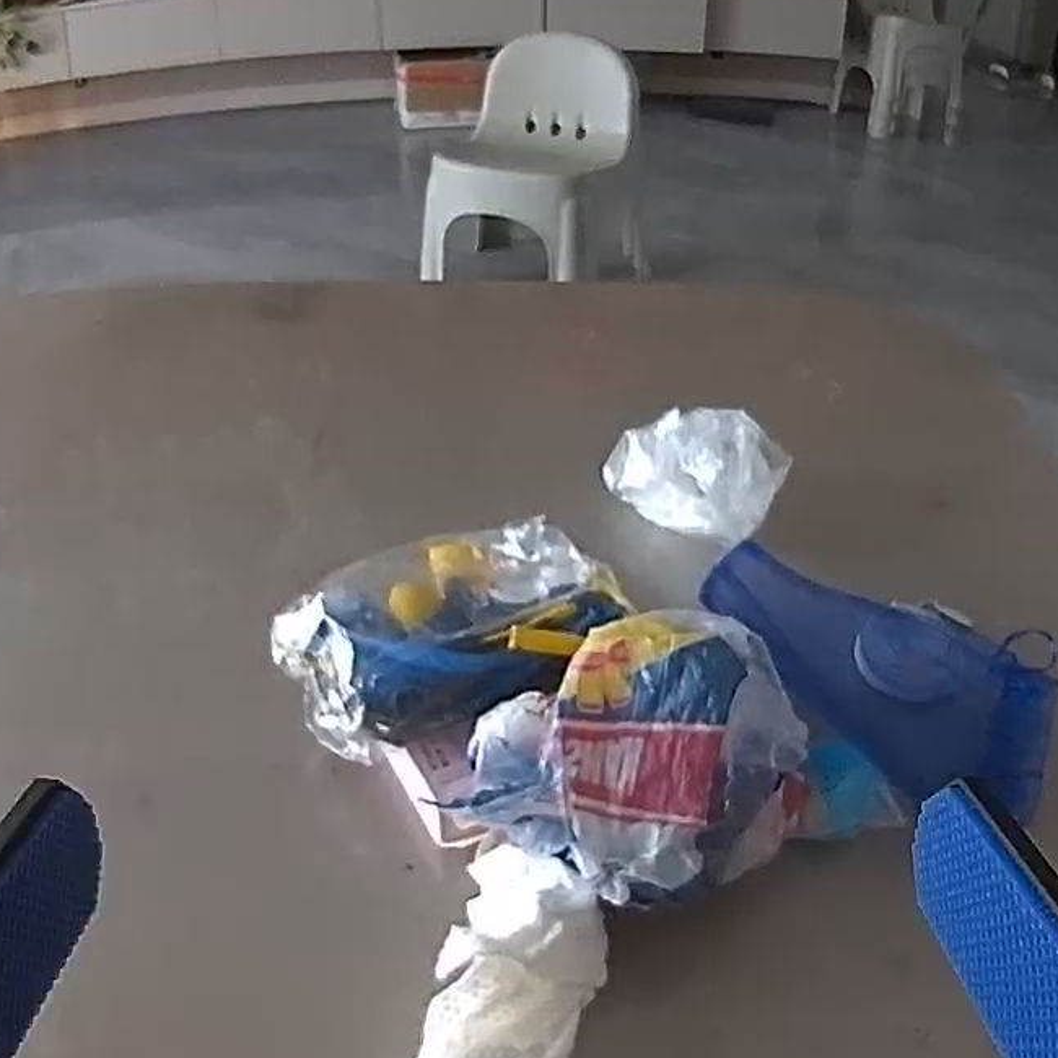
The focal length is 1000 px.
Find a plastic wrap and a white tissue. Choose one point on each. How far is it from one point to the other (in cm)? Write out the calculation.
Plastic wrap: pixel (428, 633), depth ≈ 37.7 cm
White tissue: pixel (518, 970), depth ≈ 28.7 cm
Offset across the image ≈ 10.1 cm
Depth offset = 37.7 − 28.7 = 9.0 cm
Straight-line distance = √(offset across the image² + depth offset²) = √(10.1² + 9.0²) = 13.5 cm
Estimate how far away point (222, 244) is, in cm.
195.5
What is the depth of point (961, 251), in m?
1.965
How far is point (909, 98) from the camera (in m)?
2.633
